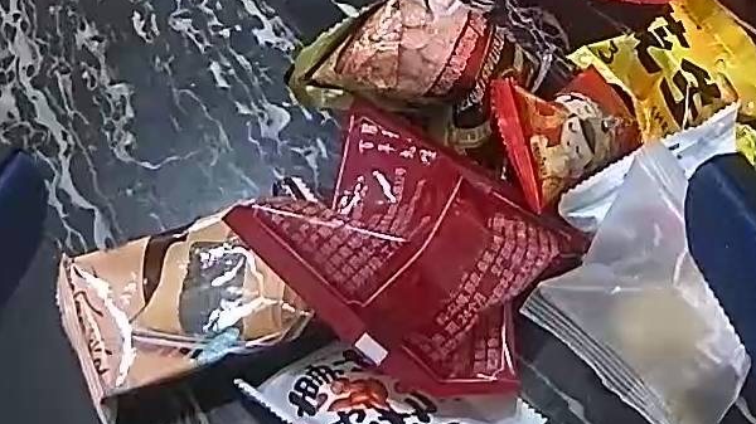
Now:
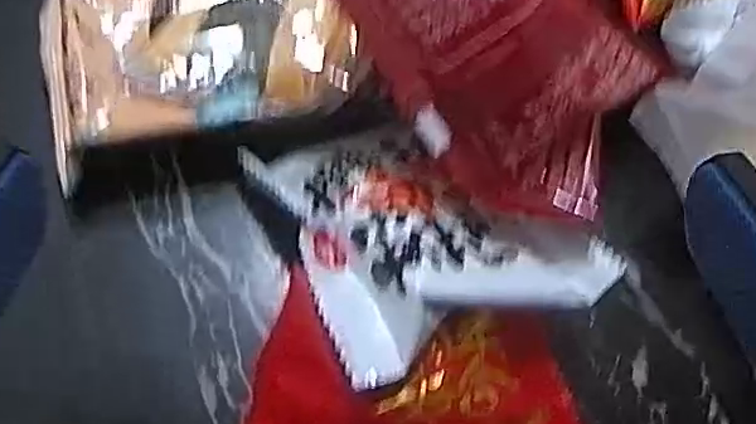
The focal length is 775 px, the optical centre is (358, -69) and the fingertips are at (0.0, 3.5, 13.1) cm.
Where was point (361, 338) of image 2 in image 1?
out of view
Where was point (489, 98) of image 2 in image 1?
[409, 316]
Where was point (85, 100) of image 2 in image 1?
[106, 359]
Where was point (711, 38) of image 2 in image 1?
[599, 212]
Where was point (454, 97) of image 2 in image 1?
[383, 318]
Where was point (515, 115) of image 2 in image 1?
[431, 326]
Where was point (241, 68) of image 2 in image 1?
[221, 315]
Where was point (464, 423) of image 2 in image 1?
out of view
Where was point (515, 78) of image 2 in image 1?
[426, 298]
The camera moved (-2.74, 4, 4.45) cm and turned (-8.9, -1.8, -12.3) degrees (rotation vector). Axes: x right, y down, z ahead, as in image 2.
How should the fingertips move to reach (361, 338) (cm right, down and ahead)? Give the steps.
In image 1: out of view, so can't triangulate
Estimated depth ~ 13.6 cm
Right of the camera ~ 0.1 cm
Down from the camera ~ 7.9 cm
From the fingertips = (right, down, depth) - fingertips = (0.1, 7.9, 13.6) - (0.0, 3.5, 13.1) = (0.1, 4.4, 0.5) cm
Between the fingers? no
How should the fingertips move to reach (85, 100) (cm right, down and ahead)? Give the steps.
In image 1: (106, 359)
Lens distortion: too large to triangulate
Estimated depth ~ 17.9 cm
Right of the camera ~ -6.7 cm
Down from the camera ~ 4.1 cm
From the fingertips = (right, down, depth) - fingertips = (-6.7, 4.1, 17.9) - (0.0, 3.5, 13.1) = (-6.7, 0.6, 4.8) cm
Between the fingers? no
